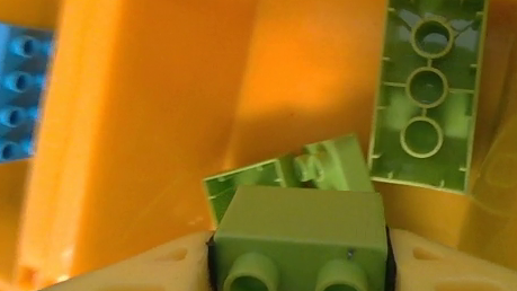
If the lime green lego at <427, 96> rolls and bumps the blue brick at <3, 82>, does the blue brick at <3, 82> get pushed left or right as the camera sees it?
left
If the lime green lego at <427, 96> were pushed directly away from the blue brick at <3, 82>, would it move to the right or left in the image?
right
